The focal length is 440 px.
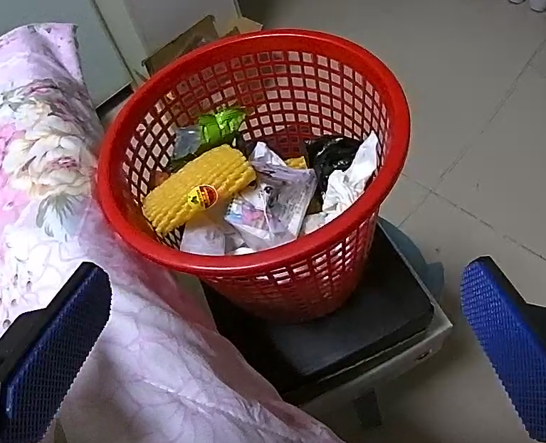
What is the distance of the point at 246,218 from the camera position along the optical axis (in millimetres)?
291

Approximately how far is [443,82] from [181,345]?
3.923 ft

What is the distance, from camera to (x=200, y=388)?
0.180 meters

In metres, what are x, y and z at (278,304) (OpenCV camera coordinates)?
(0.004, 0.062, 0.320)

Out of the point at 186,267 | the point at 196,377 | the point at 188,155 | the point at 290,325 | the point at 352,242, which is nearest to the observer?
the point at 196,377

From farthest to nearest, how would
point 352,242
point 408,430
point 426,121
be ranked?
point 426,121 → point 408,430 → point 352,242

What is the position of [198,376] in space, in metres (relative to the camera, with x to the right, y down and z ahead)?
(-0.032, 0.069, 0.184)

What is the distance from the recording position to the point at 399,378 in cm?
78.1

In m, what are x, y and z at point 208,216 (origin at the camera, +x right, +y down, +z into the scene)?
(-0.043, -0.003, 0.291)

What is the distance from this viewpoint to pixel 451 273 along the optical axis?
865 millimetres

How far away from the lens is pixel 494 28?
4.063ft

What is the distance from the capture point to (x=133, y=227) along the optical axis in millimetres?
244

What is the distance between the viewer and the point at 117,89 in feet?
4.500

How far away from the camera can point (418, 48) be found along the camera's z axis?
4.137 ft

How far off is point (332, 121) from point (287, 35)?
0.081 metres

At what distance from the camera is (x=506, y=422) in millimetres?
674

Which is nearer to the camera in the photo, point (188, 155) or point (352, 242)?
point (352, 242)

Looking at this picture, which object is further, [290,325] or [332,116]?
[290,325]

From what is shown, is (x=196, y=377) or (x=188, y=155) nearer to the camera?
(x=196, y=377)

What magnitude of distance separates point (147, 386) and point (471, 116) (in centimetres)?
112.0

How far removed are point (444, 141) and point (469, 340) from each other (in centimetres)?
51.8

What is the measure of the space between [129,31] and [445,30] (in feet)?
3.316

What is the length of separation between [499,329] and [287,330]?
11.99 inches
